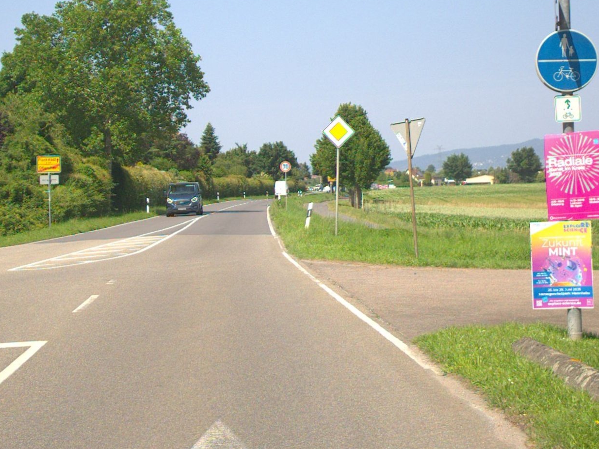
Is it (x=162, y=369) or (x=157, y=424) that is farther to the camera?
(x=162, y=369)

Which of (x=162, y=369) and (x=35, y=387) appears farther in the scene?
(x=162, y=369)

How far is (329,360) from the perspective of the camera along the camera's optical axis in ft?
45.0

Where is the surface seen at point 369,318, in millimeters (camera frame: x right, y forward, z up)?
(762, 18222, -1020)

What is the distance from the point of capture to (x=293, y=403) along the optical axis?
11291 mm

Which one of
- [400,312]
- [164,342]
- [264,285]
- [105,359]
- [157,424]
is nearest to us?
[157,424]

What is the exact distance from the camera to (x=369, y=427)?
10.3 metres

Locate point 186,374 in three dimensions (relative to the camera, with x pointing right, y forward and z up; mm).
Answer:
(-887, 13026, -1167)

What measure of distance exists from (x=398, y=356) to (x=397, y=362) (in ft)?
1.58

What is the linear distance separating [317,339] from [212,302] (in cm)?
530

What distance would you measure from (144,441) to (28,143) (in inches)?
2797

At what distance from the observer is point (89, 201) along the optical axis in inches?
3048

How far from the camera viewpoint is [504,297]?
2177cm

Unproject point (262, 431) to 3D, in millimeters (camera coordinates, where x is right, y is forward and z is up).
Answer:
(-225, 10039, -1240)

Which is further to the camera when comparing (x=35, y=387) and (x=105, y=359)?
(x=105, y=359)

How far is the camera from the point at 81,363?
1403 centimetres

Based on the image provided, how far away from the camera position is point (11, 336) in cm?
1674

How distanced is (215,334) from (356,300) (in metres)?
4.69

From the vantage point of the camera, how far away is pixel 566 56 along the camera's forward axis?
16.1 meters

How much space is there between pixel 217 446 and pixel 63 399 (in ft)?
8.30

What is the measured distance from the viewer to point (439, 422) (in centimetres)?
1038

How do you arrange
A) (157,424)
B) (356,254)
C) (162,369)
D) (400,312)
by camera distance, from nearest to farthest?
(157,424), (162,369), (400,312), (356,254)

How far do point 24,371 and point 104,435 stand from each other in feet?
12.2
